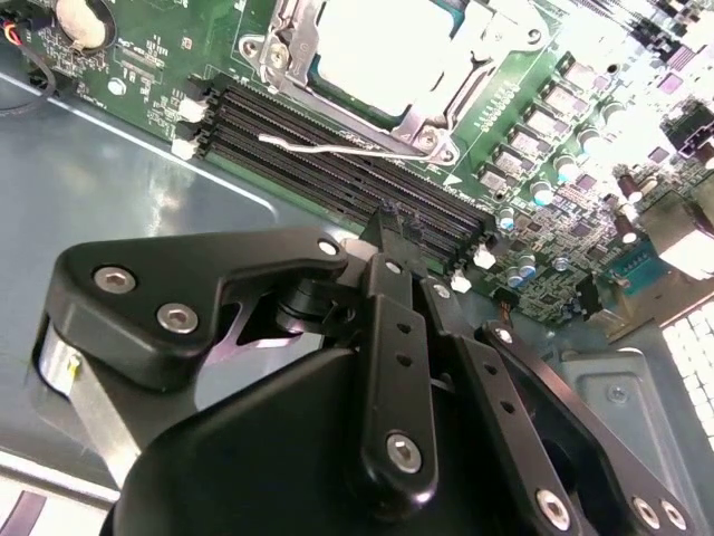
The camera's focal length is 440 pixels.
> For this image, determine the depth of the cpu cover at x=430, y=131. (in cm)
18.4 cm.
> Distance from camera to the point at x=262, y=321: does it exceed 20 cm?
Nope.
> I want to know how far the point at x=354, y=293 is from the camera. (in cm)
11.2 cm.
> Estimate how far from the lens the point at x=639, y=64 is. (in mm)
159 mm.
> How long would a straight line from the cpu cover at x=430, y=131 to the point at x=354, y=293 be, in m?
0.101 m.
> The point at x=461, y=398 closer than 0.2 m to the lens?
Yep.
